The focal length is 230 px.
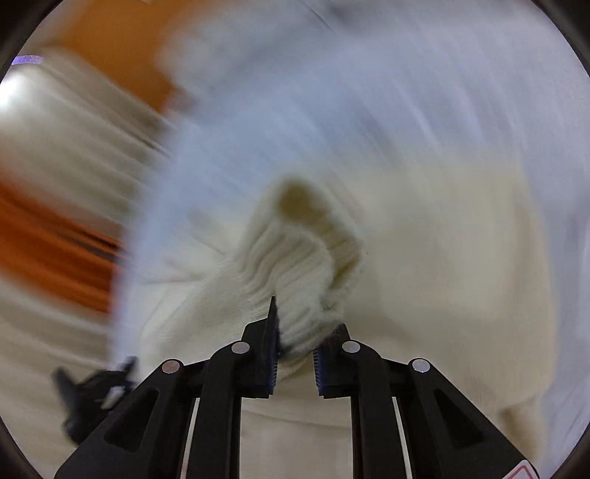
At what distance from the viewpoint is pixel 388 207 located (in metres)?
0.218

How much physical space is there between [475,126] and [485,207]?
126 mm

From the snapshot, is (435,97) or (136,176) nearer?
(435,97)

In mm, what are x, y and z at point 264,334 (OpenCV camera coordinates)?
(-13, 36, 89)

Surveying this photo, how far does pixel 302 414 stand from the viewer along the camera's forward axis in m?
0.163

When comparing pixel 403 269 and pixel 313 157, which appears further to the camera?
pixel 313 157

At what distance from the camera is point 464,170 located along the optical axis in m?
0.178

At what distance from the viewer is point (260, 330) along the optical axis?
9.3 cm

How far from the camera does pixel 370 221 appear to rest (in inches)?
8.84

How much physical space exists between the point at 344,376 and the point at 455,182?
8.26 inches

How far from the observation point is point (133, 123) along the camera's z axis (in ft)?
4.133

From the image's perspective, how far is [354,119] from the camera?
326mm

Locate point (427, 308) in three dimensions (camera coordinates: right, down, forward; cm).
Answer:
(10.2, 4.8, 15.4)

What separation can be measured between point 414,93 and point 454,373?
38.2 cm

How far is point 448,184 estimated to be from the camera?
0.184 meters

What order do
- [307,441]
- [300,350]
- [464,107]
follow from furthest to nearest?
1. [464,107]
2. [307,441]
3. [300,350]

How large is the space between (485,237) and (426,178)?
90 mm

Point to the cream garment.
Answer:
(295,258)
